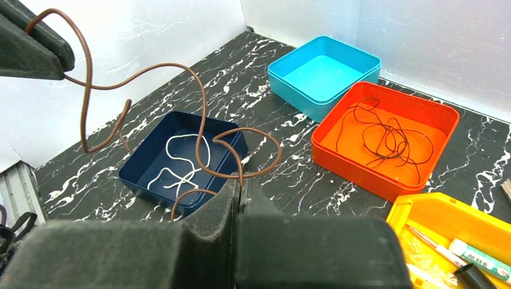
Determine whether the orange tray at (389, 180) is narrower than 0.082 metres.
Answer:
no
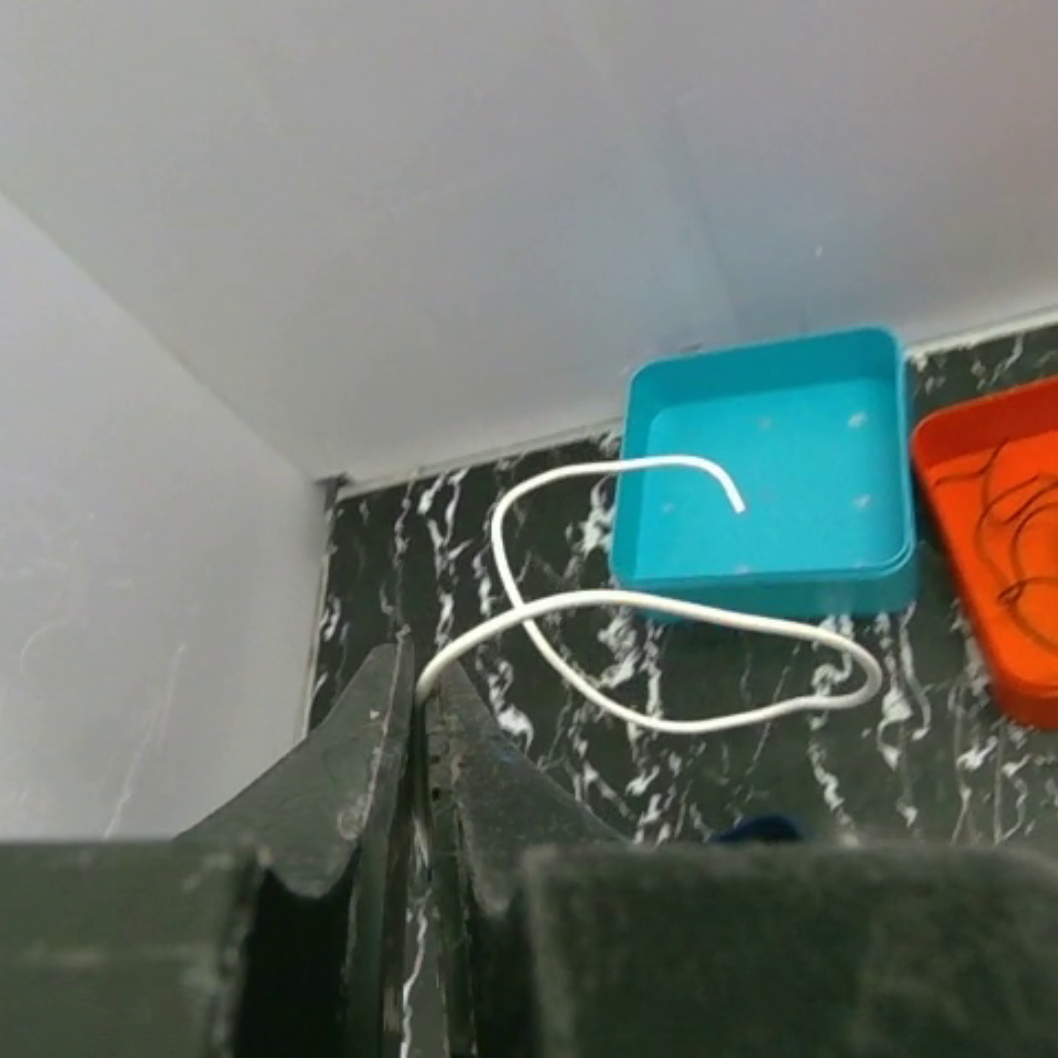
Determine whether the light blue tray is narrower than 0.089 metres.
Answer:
no
